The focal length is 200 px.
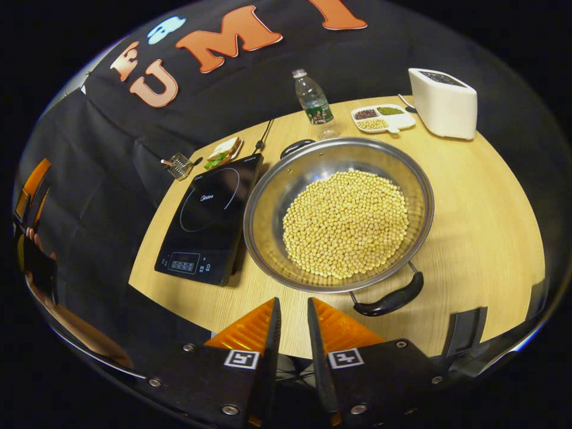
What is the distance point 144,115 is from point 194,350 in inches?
39.70

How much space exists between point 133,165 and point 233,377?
1.193 m

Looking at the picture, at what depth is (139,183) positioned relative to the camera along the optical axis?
0.935m

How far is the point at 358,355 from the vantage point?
59 mm

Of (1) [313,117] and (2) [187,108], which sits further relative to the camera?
(2) [187,108]

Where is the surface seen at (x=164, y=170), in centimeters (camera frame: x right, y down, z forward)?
(-67.3, -29.7, 92.7)

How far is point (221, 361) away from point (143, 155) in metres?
1.118

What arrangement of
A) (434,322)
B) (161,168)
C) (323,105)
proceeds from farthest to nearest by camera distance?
(161,168)
(323,105)
(434,322)

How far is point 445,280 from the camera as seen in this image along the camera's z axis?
17.5 cm

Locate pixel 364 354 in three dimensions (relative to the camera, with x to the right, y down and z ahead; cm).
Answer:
(3.5, 6.8, 6.0)

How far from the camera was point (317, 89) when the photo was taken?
0.323m

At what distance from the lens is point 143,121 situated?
24.77 inches

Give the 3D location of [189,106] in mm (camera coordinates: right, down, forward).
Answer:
(-409, -541, 649)

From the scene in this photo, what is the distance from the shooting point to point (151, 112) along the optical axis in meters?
0.608

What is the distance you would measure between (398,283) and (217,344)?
226 millimetres

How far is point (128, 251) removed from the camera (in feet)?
2.742

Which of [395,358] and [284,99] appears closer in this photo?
[395,358]

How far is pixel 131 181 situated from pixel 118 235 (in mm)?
372

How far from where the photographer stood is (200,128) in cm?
77.2

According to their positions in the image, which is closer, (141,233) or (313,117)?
(313,117)

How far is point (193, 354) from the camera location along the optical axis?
0.058 meters

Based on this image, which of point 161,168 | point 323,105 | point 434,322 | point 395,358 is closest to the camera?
point 395,358

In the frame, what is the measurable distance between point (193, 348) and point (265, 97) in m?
0.834
